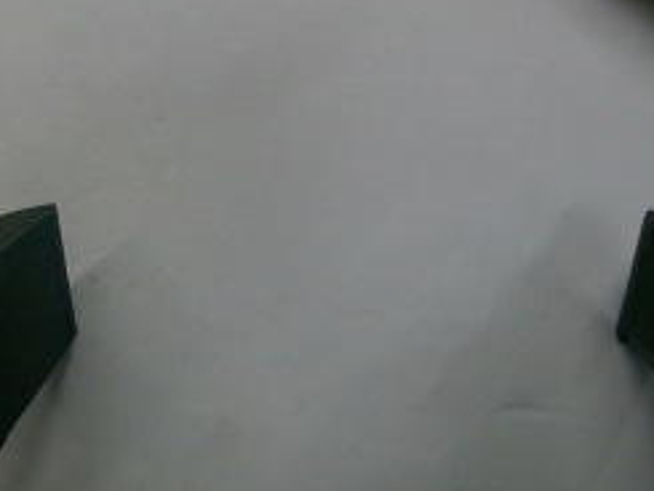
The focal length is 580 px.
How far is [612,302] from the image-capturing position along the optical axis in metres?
0.10

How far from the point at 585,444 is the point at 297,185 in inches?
2.57

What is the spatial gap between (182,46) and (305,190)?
0.143 ft

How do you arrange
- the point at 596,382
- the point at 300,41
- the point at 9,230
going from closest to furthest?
the point at 9,230 → the point at 596,382 → the point at 300,41

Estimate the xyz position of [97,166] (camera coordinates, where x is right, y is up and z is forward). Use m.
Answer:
(-0.044, 0.015, 0.109)

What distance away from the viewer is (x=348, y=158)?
0.369ft

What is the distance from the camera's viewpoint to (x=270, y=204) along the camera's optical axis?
4.23 inches

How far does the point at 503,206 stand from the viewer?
0.361 ft

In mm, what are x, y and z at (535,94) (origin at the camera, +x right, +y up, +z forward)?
(43, 31, 122)

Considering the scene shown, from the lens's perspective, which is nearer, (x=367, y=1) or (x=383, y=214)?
(x=383, y=214)

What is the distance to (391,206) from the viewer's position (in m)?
0.11

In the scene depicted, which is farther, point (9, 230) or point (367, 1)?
point (367, 1)

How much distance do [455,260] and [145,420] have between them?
5.9cm

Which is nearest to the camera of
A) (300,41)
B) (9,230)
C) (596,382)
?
(9,230)

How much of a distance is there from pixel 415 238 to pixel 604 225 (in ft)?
0.12

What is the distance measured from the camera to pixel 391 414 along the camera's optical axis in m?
0.09

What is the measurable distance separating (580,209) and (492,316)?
2.9 centimetres

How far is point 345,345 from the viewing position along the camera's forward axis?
97 mm

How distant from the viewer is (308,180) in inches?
4.33

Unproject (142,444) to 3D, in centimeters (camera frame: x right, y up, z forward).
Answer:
(-2.9, -3.1, 8.9)

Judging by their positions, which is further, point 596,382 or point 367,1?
point 367,1

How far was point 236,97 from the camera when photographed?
0.12 meters

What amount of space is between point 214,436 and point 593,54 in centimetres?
11.1
